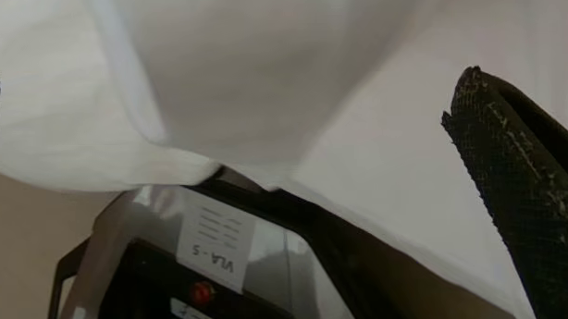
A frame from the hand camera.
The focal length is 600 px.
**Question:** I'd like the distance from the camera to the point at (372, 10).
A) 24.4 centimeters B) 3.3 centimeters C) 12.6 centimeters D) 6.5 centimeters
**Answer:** A

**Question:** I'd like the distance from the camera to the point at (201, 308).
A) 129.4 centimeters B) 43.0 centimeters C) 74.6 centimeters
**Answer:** C

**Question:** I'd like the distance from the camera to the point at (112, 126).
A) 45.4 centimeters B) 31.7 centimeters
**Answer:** B

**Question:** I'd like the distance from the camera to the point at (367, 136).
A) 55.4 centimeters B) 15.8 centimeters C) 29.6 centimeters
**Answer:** C

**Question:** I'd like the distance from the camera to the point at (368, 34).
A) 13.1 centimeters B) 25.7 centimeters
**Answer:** B

